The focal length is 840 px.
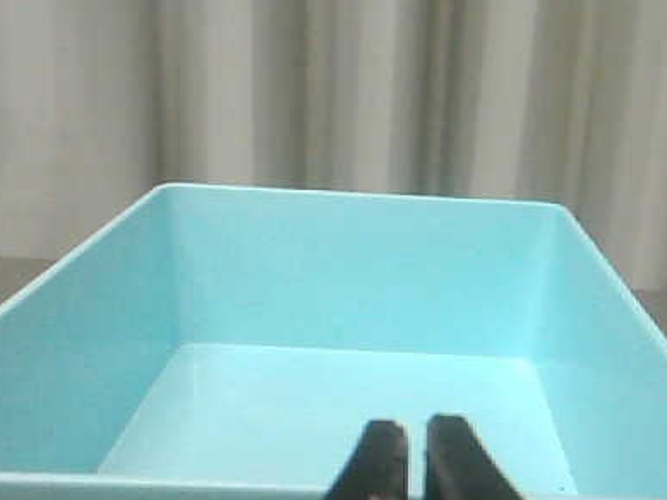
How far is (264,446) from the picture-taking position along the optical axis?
1.354 feet

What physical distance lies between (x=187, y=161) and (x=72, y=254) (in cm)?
32.6

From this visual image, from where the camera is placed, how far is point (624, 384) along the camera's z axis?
32.0cm

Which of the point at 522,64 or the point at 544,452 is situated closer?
the point at 544,452

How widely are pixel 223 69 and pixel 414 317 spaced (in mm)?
260

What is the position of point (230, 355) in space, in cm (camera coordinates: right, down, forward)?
(-6.1, 6.3, 50.8)

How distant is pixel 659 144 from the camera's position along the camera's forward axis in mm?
639

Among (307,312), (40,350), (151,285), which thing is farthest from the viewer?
(307,312)

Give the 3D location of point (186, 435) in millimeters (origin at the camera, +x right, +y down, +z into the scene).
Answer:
(-72, 91, 420)

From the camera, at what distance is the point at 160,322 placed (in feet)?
1.59

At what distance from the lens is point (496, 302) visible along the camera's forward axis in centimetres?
50.2

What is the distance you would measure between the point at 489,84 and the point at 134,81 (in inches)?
10.60

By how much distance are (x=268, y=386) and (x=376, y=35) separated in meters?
0.30

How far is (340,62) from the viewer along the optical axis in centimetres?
66.9

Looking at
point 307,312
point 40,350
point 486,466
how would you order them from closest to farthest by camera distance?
point 486,466, point 40,350, point 307,312

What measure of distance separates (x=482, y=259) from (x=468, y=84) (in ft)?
0.70

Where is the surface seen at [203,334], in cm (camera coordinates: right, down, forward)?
(-7.8, 5.2, 52.1)

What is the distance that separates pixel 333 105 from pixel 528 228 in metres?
0.25

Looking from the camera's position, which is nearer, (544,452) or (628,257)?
(544,452)

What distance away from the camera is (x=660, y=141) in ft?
2.09

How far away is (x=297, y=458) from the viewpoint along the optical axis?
0.40 metres

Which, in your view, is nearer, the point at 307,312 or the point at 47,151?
the point at 307,312

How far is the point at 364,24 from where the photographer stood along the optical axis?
2.117ft
